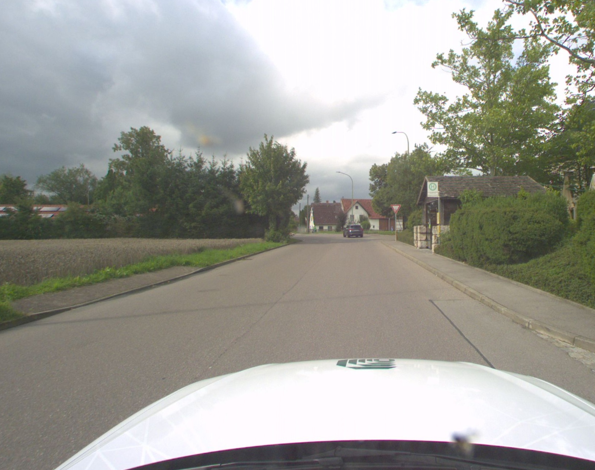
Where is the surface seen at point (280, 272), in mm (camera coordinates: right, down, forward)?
(-462, 1246, 12400)

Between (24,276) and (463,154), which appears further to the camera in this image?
(463,154)

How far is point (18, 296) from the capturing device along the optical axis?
829cm

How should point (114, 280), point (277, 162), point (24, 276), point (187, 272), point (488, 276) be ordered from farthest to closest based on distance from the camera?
point (277, 162), point (187, 272), point (114, 280), point (24, 276), point (488, 276)

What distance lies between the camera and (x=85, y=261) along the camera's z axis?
11.3m

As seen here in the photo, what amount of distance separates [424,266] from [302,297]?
5.97 m

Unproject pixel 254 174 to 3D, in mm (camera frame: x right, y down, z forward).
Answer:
(-3584, -5372, 33075)

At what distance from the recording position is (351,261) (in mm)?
14910

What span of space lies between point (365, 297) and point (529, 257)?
14.0 feet

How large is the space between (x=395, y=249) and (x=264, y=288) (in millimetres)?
12662

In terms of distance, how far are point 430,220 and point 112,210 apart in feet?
110

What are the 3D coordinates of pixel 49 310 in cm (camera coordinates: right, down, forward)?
(-448, 136, 760)

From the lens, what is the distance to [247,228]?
36.8 m

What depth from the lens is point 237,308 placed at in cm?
719

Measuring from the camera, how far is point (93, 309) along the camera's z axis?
7916 mm

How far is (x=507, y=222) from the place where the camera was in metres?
7.60

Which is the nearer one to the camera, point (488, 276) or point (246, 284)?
point (488, 276)

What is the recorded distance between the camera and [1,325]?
21.6 feet

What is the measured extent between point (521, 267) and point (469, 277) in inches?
59.4

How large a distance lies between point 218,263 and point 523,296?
470 inches

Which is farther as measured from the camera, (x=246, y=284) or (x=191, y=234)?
(x=191, y=234)

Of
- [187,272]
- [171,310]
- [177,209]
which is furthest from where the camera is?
[177,209]

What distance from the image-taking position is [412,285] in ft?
28.2
